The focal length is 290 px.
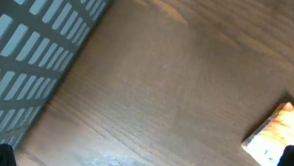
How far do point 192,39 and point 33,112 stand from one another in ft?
0.72

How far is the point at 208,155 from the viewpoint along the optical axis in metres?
0.37

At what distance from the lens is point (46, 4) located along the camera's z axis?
0.22 metres

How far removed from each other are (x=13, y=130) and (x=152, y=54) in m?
0.19

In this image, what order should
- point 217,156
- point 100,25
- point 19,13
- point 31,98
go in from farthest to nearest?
1. point 100,25
2. point 217,156
3. point 31,98
4. point 19,13

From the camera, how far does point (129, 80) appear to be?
15.30 inches

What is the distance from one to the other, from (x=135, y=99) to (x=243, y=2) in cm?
19.5

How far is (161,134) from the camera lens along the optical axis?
0.38 meters

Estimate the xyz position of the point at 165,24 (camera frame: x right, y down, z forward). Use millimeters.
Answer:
(26, -79, 391)

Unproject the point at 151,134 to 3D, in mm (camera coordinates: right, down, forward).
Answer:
(6, 65, 380)

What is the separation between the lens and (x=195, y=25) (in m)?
0.39

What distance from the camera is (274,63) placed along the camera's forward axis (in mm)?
374

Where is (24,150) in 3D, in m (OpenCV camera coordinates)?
(-0.163, 0.089, 0.392)

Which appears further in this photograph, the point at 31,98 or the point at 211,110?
the point at 211,110

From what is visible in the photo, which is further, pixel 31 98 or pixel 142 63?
pixel 142 63

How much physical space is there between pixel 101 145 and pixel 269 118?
0.21 meters

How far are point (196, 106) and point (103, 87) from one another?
0.409 ft

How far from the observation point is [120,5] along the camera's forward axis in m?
0.40

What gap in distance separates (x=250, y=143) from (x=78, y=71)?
23.7 centimetres

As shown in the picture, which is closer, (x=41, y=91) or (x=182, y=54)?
(x=41, y=91)

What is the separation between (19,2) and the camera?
193 mm

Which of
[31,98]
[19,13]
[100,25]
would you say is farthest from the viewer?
[100,25]

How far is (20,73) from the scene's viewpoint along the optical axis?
248 millimetres
